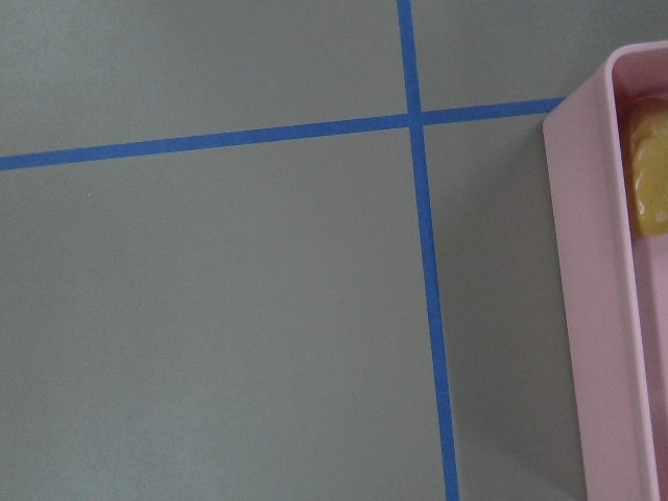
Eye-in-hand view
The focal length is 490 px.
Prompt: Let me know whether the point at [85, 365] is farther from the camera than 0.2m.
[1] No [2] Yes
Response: [2]

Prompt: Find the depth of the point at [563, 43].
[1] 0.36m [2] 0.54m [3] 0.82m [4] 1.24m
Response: [1]

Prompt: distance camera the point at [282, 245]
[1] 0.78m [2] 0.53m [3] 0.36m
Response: [3]

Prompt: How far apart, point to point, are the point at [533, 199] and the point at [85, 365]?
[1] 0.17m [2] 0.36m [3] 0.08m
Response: [2]

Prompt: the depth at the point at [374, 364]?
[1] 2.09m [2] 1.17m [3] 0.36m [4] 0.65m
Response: [3]

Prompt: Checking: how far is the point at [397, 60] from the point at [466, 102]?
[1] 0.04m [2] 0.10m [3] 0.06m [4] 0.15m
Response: [3]

